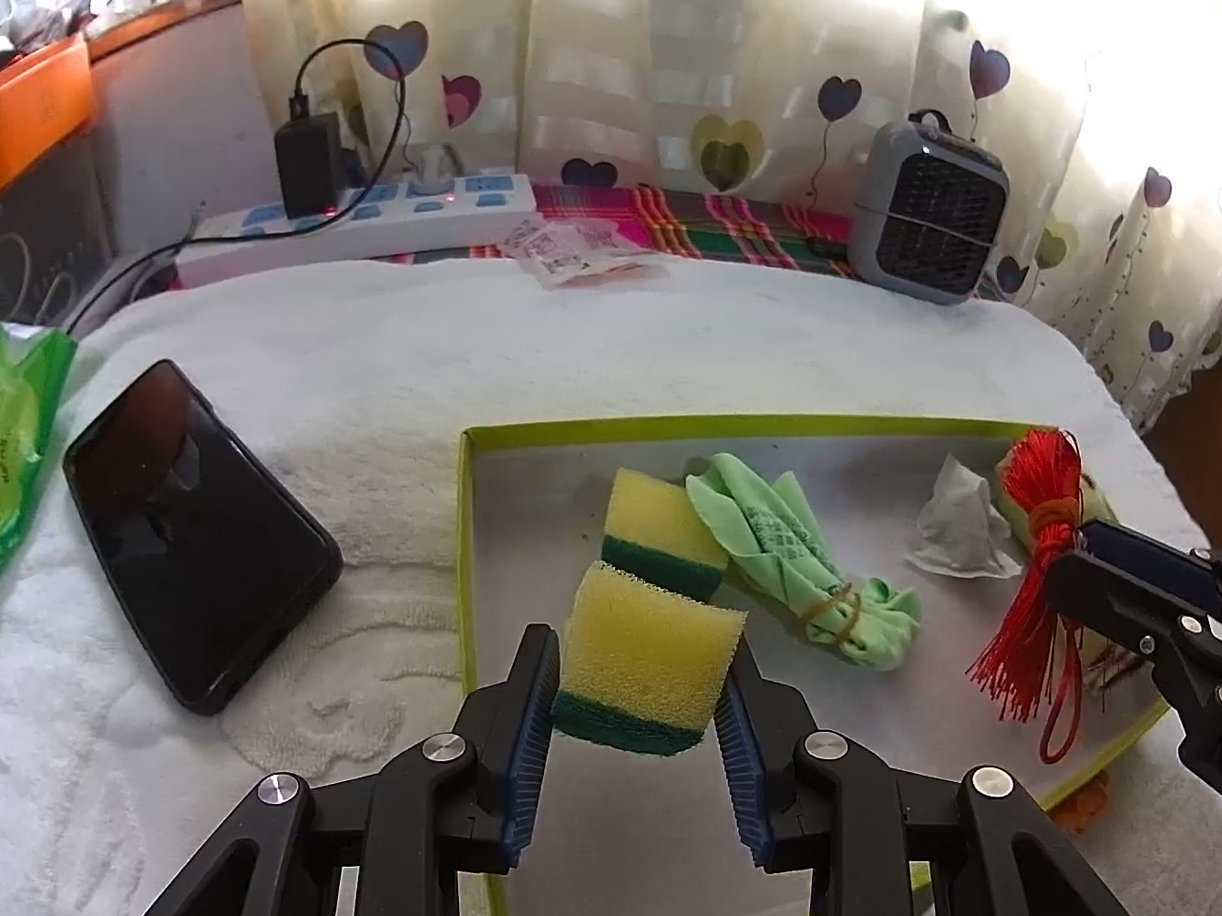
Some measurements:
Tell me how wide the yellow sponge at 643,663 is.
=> ~29 millimetres
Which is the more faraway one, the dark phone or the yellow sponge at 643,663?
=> the dark phone
